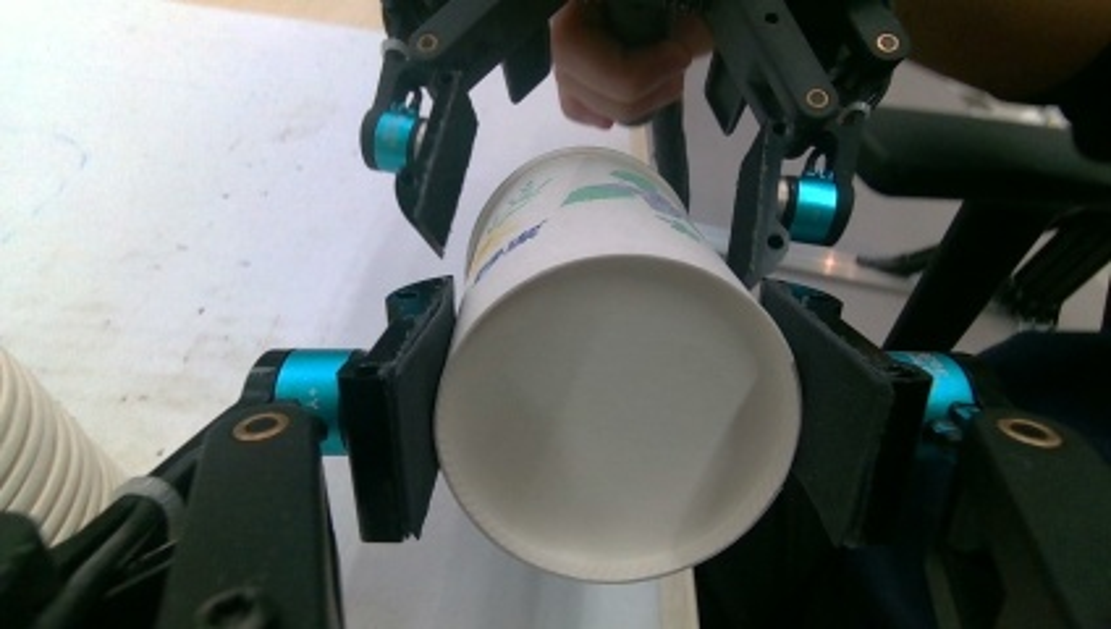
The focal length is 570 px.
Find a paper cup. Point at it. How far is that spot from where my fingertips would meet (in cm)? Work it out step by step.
Where the fingertips would meet: pixel (604, 351), depth ≈ 11.4 cm
Paper cup: pixel (619, 402), depth ≈ 8.4 cm
Ahead = object depth − fingertip depth = 8.4 − 11.4 = -3.0 cm
Right of the fingertips ≈ 0.0 cm
Down from the fingertips ≈ 0.6 cm
Straight-line distance = √(ahead² + right² + down²) = √((-3.0)² + 0.0² + 0.6²) = 3.1 cm
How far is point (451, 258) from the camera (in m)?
0.291
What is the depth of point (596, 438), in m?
0.085
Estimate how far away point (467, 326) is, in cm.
8.2
